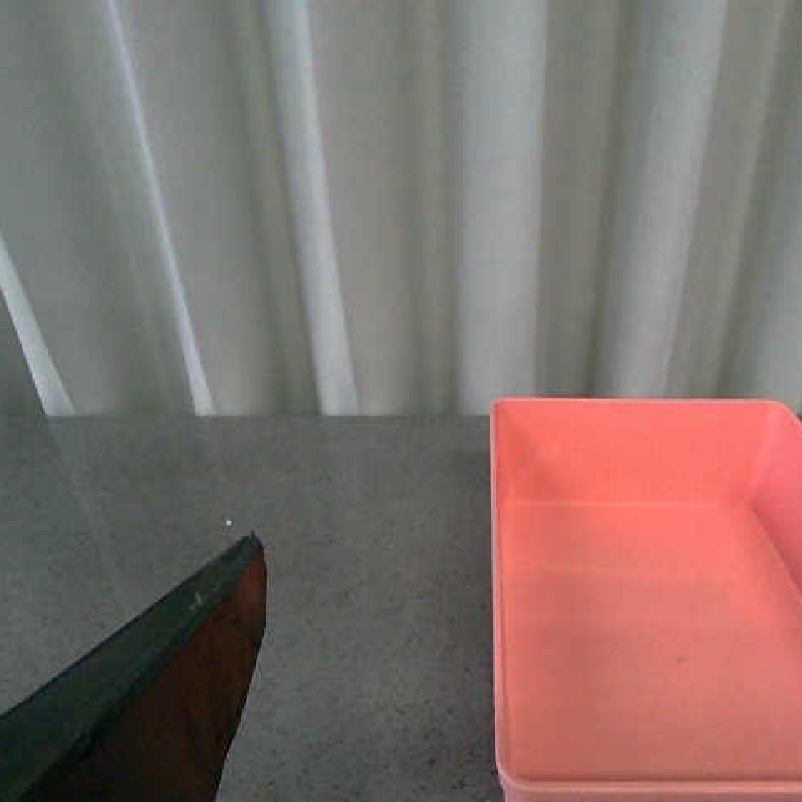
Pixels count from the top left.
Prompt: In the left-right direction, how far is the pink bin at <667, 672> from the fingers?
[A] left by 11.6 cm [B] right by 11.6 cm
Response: [B]

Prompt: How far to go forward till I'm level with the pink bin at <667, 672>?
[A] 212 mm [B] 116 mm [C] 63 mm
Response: [A]

